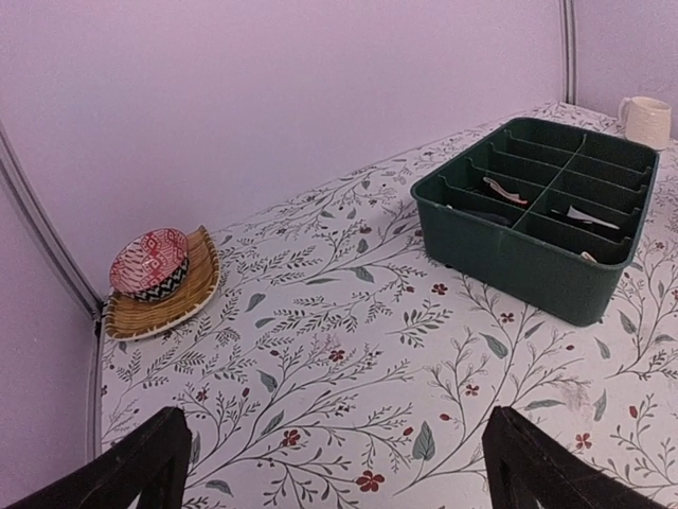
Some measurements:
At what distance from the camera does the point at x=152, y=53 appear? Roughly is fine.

406 millimeters.

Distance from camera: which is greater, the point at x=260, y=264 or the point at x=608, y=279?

The point at x=260, y=264.

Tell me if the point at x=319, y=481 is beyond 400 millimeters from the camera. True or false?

False.

